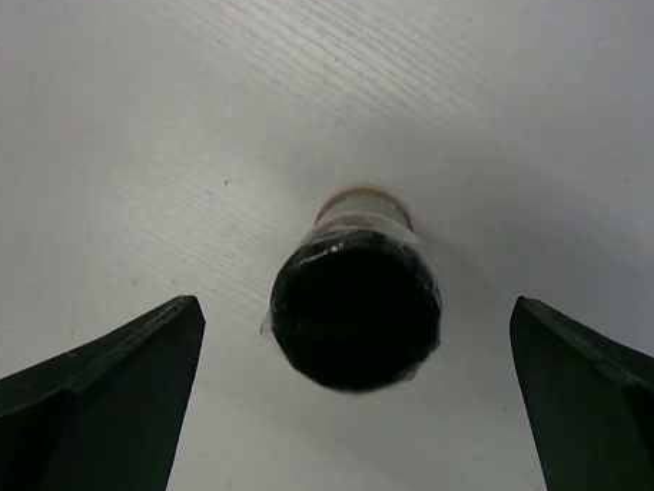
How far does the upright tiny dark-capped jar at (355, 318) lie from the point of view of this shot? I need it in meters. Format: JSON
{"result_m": 0.130}
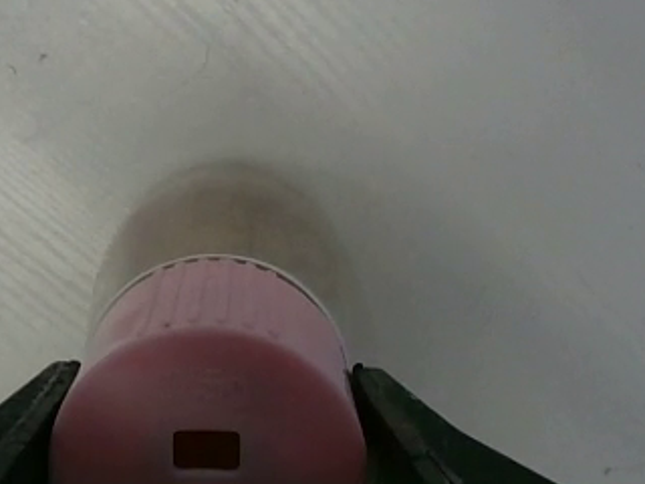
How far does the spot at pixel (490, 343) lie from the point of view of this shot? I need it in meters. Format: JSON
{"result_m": 0.233}
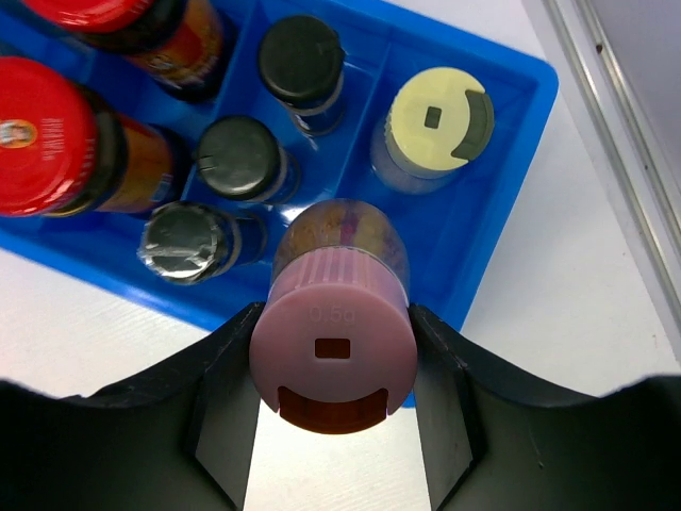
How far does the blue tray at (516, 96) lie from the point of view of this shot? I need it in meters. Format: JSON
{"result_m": 0.237}
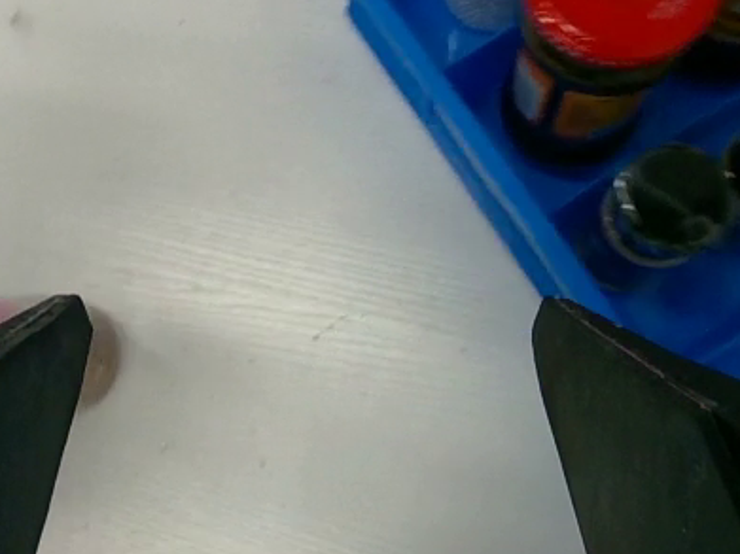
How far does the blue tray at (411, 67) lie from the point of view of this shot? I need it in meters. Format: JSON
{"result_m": 0.318}
